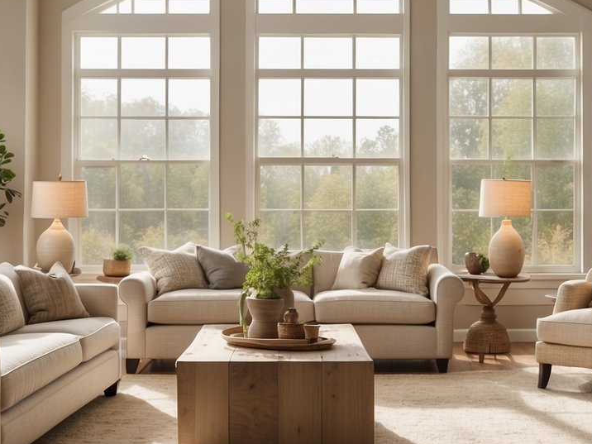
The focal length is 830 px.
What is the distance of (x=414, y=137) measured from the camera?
6777mm

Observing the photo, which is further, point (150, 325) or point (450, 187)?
point (450, 187)

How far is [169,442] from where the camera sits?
3.93 m

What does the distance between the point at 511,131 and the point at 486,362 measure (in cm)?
203

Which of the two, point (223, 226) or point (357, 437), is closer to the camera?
point (357, 437)

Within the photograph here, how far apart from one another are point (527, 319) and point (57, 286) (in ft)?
12.5

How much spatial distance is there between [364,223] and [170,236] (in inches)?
63.4

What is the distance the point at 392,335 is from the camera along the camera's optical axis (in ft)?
18.4

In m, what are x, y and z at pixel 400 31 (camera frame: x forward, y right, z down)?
(6.81, 0.87, -1.58)

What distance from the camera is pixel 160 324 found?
5.73 m

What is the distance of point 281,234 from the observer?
6.90 metres

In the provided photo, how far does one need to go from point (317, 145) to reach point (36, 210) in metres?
2.26

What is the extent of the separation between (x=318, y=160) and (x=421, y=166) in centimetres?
85

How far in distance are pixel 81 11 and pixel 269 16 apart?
5.09ft

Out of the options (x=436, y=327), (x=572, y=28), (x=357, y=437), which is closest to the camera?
(x=357, y=437)

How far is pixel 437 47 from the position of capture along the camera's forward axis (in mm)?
6777

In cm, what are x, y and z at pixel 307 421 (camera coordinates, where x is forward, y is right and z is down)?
(363, 5, 87)

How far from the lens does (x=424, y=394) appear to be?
192 inches

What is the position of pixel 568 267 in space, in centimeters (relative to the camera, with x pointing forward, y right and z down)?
(676, 227, 38)

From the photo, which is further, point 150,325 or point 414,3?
point 414,3

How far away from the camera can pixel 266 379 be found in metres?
3.63

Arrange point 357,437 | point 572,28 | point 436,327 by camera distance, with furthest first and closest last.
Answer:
point 572,28 > point 436,327 > point 357,437

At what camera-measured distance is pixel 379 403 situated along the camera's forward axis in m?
4.64
